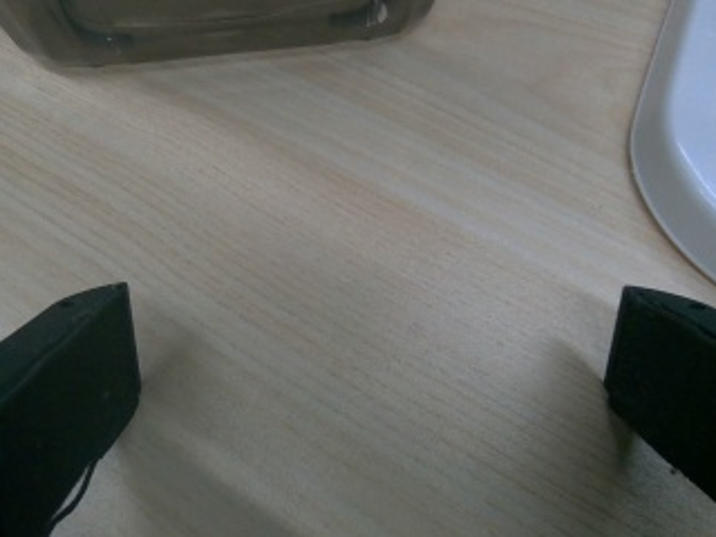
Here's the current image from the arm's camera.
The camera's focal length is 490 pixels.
Measured from the camera, the point at <705, 482> is 3 inches away.
The scene depth at the point at <222, 220> is 4 inches.
The distance from the point at <598, 43> to the point at <705, 482> is 5 inches.
Depth-wise, of the point at <598, 43> and the point at <177, 189>, the nearer is the point at <177, 189>.
